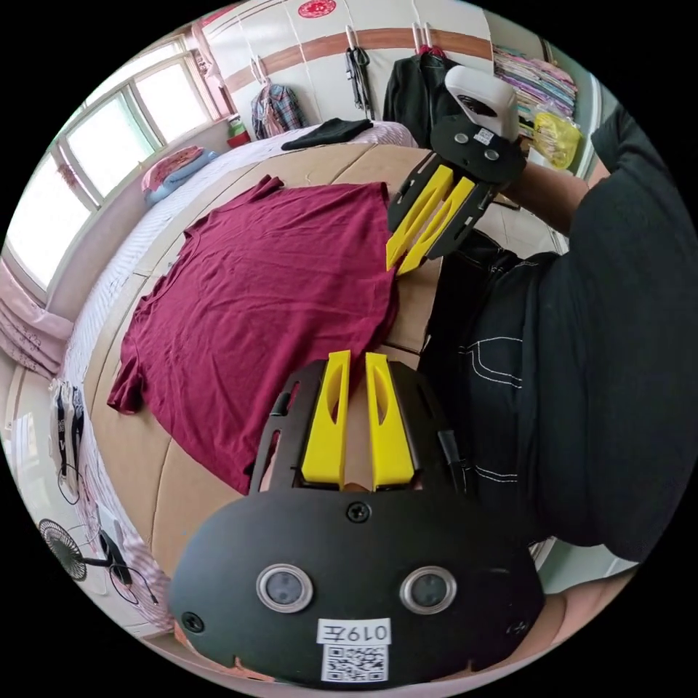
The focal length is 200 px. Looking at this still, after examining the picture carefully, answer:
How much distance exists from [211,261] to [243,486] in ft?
1.234

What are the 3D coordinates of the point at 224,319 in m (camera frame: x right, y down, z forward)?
(-0.176, -0.047, 0.248)

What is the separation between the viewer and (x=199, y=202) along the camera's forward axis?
1.750 ft

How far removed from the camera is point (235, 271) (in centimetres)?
28.2

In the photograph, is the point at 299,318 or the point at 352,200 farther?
the point at 352,200

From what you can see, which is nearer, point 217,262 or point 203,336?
point 203,336

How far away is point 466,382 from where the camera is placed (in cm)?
22.5

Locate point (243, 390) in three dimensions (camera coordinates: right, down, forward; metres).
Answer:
(-0.119, 0.041, 0.205)

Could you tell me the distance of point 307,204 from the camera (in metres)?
0.322

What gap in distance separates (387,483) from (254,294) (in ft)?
0.890

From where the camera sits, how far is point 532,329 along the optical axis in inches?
6.28

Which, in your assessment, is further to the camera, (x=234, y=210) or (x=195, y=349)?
(x=234, y=210)

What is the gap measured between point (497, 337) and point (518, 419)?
3.80 inches

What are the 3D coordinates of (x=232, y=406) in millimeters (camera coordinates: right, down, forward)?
(-133, 58, 200)

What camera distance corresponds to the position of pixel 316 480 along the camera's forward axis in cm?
6.1

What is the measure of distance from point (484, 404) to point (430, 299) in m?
0.136

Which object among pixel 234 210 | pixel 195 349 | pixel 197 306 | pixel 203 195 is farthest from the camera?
pixel 203 195

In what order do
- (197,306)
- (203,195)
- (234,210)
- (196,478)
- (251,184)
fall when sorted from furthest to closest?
(203,195), (251,184), (234,210), (197,306), (196,478)

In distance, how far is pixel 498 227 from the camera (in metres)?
1.108

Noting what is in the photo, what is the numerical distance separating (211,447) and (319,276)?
0.245 m

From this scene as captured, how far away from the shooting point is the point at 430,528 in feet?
0.134

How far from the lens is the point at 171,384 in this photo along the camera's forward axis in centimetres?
22.6

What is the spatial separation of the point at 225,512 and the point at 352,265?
0.264m
